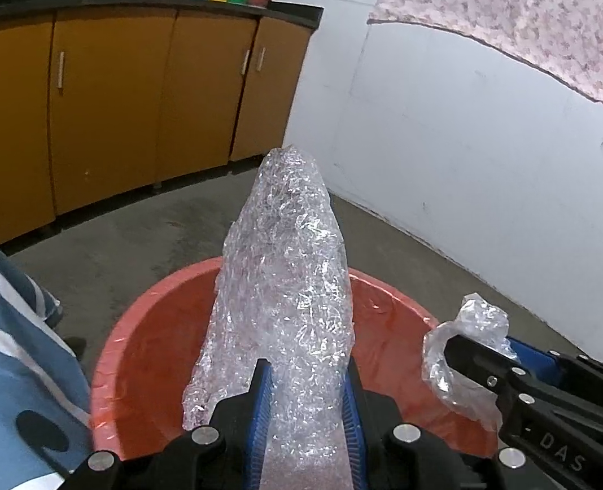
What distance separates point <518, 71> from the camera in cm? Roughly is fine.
Relative to the camera, point <518, 71> sits at a depth of 104 centimetres.
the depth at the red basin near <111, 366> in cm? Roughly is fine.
The estimated depth of the red basin near <111, 366> from the camera is 18 centimetres.
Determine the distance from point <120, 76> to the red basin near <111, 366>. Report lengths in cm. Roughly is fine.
The segment joining point <120, 76> and the red basin near <111, 366> has a length of 104 centimetres.
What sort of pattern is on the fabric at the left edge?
It is blue with white stripes and a dark rounded shape.
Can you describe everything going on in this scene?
A black gripper with blue inner pads is closed around a tall piece of clear bubble wrap over a reddish round tub, while another gripper on the right holds a smaller crumpled piece of clear plastic. Behind them are a grey floor, brown cupboards under a dark countertop and a pale wall. Some blue and white patterned fabric shows at the left edge.
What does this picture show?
Two black grippers are holding pieces of clear, crinkly plastic wrapping by a round tub in a room with cupboards.
